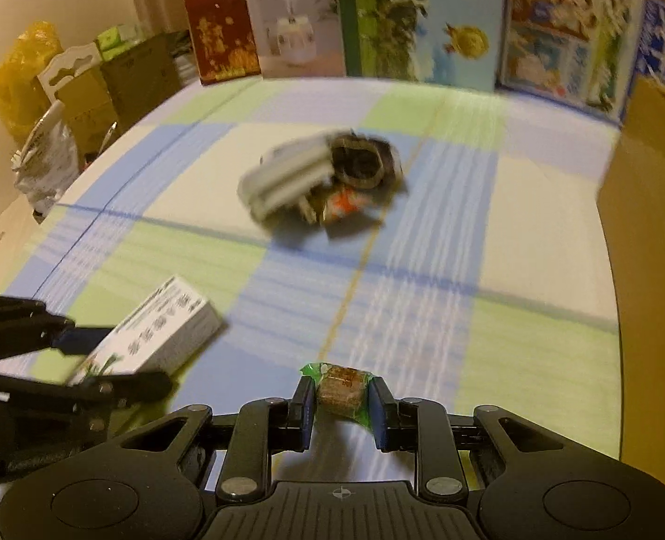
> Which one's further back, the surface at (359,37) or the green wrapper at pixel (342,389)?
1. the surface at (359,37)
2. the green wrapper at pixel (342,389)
1
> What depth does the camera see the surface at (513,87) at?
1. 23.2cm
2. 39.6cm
2
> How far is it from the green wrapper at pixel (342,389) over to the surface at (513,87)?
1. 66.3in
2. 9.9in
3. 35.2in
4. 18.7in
4
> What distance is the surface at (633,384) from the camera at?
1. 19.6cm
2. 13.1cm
2
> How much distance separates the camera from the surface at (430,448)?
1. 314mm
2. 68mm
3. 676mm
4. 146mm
2
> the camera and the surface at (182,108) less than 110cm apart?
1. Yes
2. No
1
